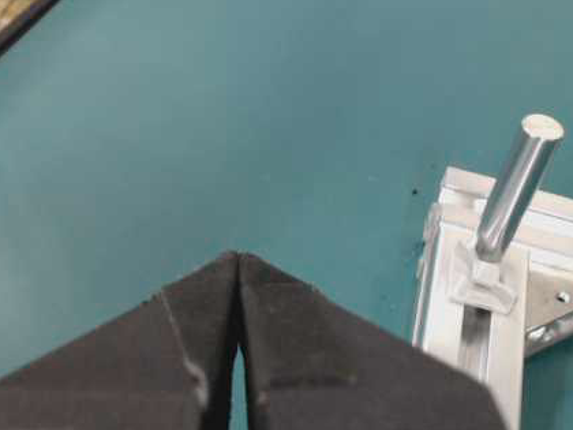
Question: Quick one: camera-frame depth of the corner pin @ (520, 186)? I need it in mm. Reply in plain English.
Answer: Looking through the camera, the corner pin @ (520, 186) is about 262 mm away.

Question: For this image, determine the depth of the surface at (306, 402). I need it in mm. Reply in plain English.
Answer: In camera coordinates, the surface at (306, 402) has a depth of 82 mm.

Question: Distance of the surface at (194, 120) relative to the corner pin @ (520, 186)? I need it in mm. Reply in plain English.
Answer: The estimated distance from the surface at (194, 120) to the corner pin @ (520, 186) is 140 mm.

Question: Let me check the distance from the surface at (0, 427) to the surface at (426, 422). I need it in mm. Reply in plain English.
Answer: The distance of the surface at (0, 427) from the surface at (426, 422) is about 38 mm.

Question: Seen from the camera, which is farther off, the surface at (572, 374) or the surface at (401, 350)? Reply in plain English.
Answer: Seen from the camera, of the surface at (572, 374) and the surface at (401, 350) the further one is the surface at (572, 374).

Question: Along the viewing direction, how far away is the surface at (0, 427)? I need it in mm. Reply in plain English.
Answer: The distance between the lens and the surface at (0, 427) is 76 mm.

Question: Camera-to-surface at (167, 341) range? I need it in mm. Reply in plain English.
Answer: The distance between the lens and the surface at (167, 341) is 98 mm.

